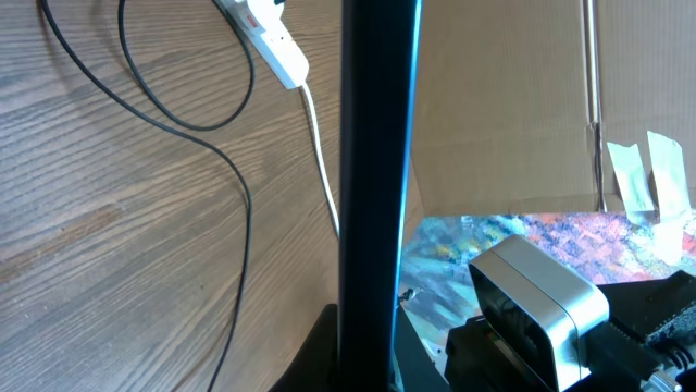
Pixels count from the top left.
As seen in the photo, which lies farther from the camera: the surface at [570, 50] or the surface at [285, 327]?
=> surface at [570, 50]
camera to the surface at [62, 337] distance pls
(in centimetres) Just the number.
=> 31.3
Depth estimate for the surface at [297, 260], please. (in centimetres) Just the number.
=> 58.2
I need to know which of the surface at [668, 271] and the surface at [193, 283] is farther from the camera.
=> surface at [668, 271]
